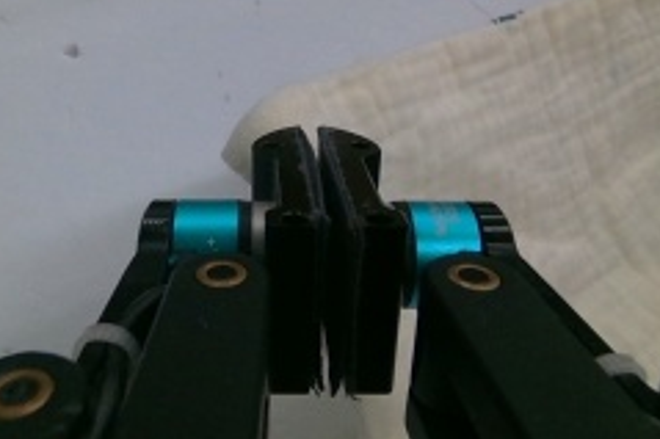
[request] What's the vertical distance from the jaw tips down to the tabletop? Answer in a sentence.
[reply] I'd estimate 2.6 in.
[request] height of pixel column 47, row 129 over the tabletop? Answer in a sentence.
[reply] Its height is 0.0 in.
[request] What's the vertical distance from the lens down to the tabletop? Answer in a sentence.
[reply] The camera is at 6.1 in.
